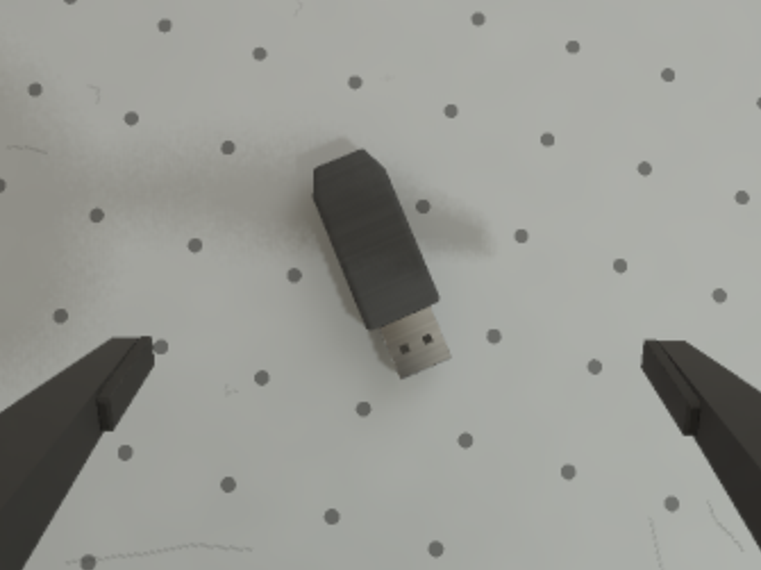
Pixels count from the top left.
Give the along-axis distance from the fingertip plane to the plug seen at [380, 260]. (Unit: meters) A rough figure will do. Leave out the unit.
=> 0.03
